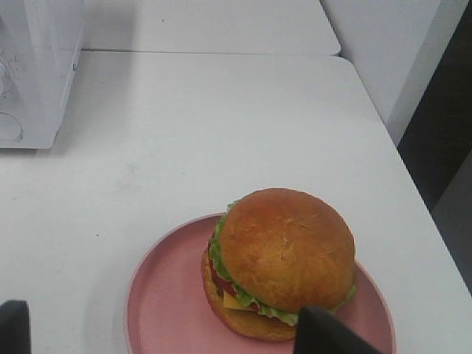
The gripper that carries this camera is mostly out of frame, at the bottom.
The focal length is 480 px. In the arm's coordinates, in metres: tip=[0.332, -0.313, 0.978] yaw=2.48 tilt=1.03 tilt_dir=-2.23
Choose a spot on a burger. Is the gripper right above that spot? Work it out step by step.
Burger: pixel (283, 262)
Where the gripper would land: below the image
Gap right in the image ≈ 0.079 m
Gap up in the image ≈ 0.116 m
Image right, in the arm's axes = (cos(yaw), sin(yaw)) = (cos(2.48), sin(2.48)) = (-0.789, 0.614)
Image up, in the arm's axes = (-sin(yaw), cos(yaw)) = (-0.614, -0.789)
Move = gap right * image right + gap up * image up = 0.079 * (-0.789, 0.614) + 0.116 * (-0.614, -0.789) = (-0.134, -0.043) m
New position = tip + move = (0.332, -0.313) + (-0.134, -0.043) = (0.198, -0.356) m
Distance to move = sqrt((-0.134)^2 + (-0.043)^2) = 0.141 m
Lined up (within 0.02 m)? 0.141 >= 0.02, so no
